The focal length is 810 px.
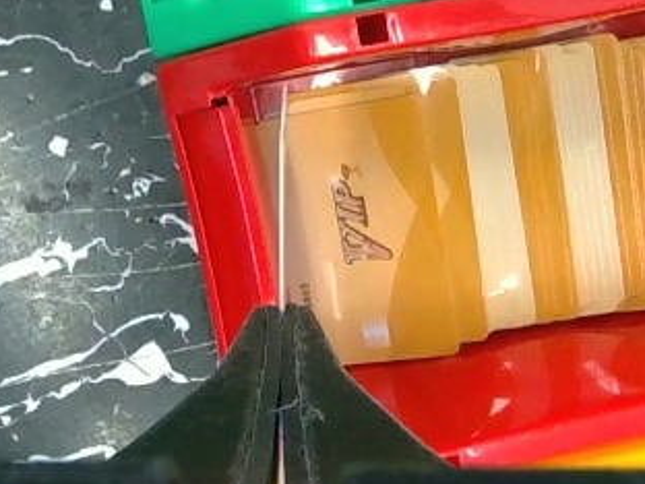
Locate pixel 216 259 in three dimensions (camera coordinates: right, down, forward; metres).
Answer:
(-0.032, 0.005, 0.241)

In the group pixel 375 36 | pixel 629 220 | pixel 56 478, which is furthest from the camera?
pixel 629 220

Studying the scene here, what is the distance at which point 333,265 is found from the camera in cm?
26.6

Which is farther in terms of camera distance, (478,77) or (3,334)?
(3,334)

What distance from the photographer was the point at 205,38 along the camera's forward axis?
8.43 inches

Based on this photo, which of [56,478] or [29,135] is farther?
[29,135]

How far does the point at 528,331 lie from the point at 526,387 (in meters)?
0.038

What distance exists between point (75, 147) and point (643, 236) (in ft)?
0.617

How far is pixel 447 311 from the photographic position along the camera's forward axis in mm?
265

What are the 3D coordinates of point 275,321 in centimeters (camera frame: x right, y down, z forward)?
(-0.8, 1.3, 13.8)

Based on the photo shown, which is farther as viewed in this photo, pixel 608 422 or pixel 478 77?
pixel 478 77

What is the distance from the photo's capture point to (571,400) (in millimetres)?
227

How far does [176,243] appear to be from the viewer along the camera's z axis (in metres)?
0.274

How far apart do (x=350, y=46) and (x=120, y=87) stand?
10.3 cm

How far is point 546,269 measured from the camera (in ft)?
0.866

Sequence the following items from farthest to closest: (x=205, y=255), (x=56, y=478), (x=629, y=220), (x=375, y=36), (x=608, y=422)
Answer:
(x=629, y=220) → (x=205, y=255) → (x=608, y=422) → (x=375, y=36) → (x=56, y=478)

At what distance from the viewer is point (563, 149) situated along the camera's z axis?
257mm

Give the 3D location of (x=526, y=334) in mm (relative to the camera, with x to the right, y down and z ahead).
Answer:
(67, 30, 272)

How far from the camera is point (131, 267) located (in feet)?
0.897

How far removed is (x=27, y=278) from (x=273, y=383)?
189 millimetres

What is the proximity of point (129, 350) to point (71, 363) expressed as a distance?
2.0cm

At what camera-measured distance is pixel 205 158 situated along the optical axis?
233 millimetres

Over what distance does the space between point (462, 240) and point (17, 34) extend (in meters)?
0.158
